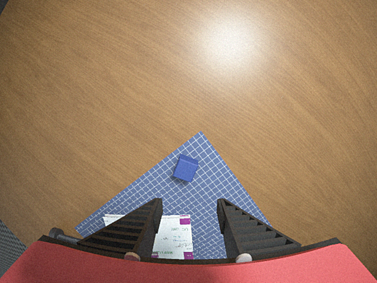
which is deeper the bolt located at (60, 236) or the block located at (185, 168)

bolt

Estimate the camera's range to pixel (180, 192). (Unit: cm) Just the number.

27.4

Of pixel (189, 256) and pixel (309, 103), which sits deeper in the scene?

pixel (189, 256)

What depth does the camera see pixel (77, 163) at? (Unit: cm) Just the number.

26.9

If you measured straight from pixel (167, 31) to the bolt located at (60, 236) with a ruler, what would you get? (Unit: cm) Just the number.

41.3

Find the real distance, not the image one, between pixel (180, 192) and the block located at (185, 168). (Unit: cm) Just the number.

5.6

